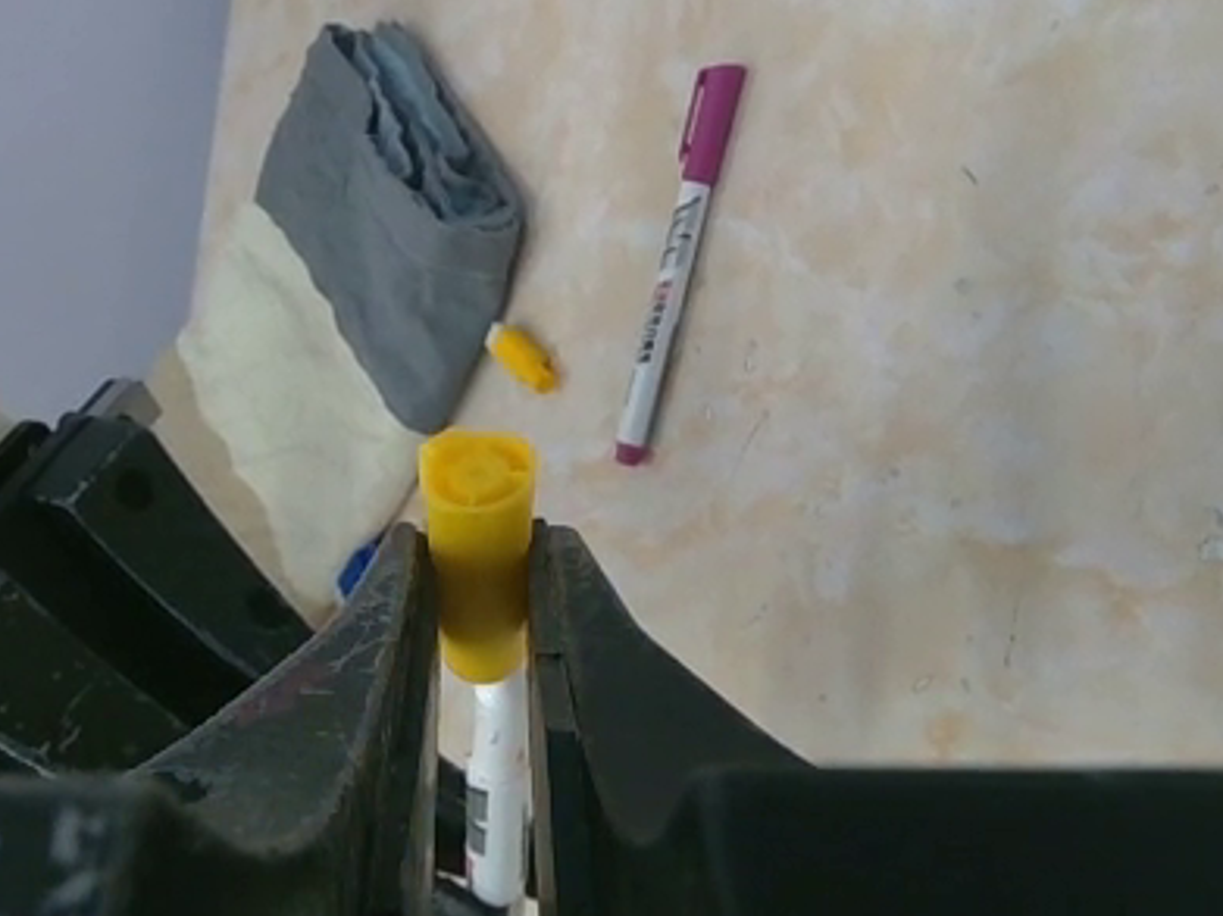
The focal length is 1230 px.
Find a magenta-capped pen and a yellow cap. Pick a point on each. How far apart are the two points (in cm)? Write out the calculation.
Magenta-capped pen: at (720, 85), depth ≈ 41.2 cm
Yellow cap: at (477, 476), depth ≈ 13.0 cm
Gap in the image plane ≈ 12.9 cm
Depth gap = 41.2 - 13.0 = 28.2 cm
Distance = √(gap in the image plane² + depth gap²) = √(12.9² + 28.2²) = 31.0 cm
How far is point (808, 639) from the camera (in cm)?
36.3
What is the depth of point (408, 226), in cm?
50.5
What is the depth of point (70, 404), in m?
0.826
